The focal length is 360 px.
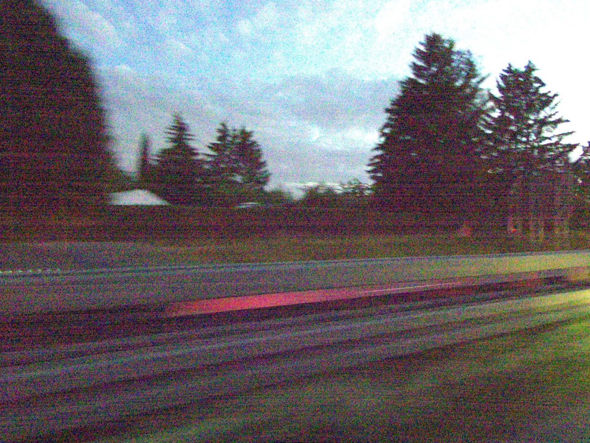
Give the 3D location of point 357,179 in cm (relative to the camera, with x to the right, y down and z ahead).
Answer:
(1192, -766, 6787)

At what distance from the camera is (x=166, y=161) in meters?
32.7

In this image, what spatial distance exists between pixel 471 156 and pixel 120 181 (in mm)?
32894

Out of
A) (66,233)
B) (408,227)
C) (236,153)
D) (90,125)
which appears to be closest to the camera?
(90,125)

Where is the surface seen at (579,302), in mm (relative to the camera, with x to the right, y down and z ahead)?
(3609, 979, 4401)

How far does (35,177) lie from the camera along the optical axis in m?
16.5

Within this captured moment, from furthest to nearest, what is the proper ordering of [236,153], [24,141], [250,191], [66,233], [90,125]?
[236,153]
[250,191]
[66,233]
[90,125]
[24,141]

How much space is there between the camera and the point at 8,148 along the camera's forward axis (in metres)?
15.3

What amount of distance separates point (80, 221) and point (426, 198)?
2509 centimetres

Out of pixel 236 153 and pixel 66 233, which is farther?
pixel 236 153

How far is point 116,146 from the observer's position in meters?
19.4

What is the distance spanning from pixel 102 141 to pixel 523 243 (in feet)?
92.9

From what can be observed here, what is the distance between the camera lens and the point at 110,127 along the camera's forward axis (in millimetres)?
18932

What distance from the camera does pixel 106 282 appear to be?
16.4 ft

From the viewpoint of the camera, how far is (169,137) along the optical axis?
33149 millimetres

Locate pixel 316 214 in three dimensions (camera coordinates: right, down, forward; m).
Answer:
(1.52, -0.49, 25.26)

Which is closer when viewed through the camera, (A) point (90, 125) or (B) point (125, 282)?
(B) point (125, 282)

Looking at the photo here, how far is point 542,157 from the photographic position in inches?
1427

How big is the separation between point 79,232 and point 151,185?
40.4 feet

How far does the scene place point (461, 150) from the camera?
31.5 meters

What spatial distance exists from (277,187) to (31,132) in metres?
29.1

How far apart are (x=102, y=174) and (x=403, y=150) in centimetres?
2442

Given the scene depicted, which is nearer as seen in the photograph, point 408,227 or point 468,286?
point 468,286
